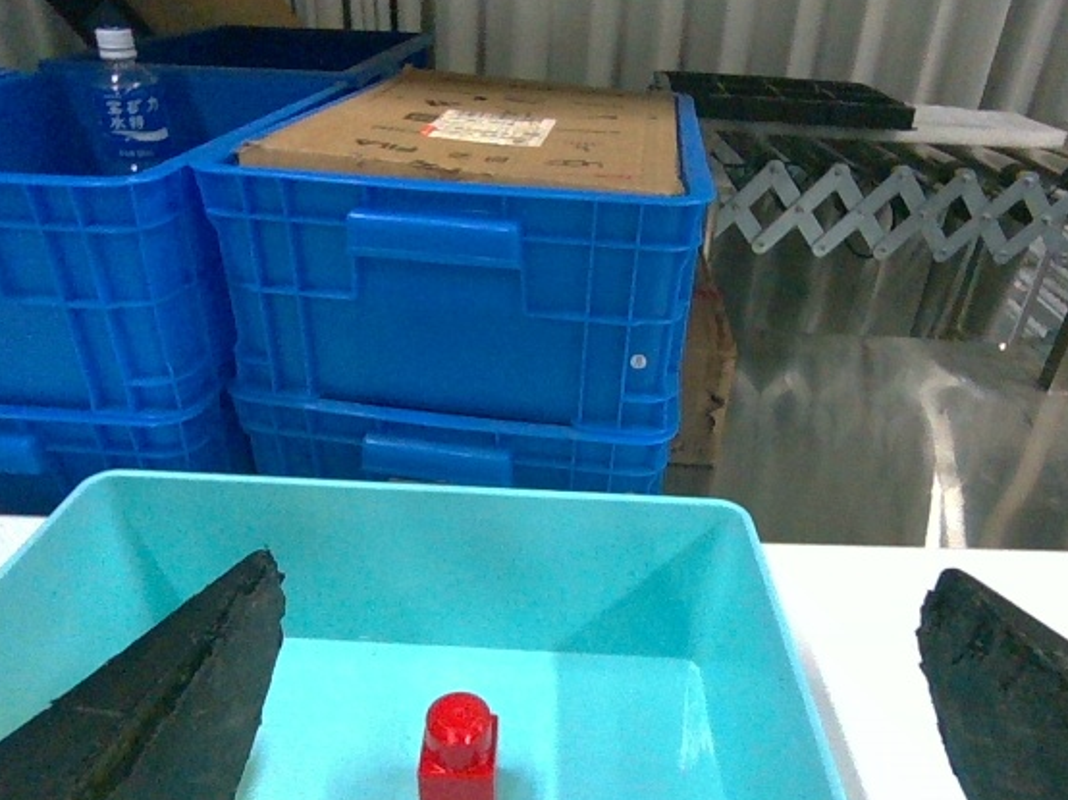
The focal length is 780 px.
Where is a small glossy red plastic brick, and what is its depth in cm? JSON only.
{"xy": [463, 727], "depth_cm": 30.5}
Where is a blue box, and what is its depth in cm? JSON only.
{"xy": [506, 303], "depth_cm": 48.4}
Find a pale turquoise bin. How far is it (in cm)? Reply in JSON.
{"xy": [617, 627], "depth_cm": 39.8}
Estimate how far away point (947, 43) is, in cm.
178.7
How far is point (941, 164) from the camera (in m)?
1.342
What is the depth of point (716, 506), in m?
0.361
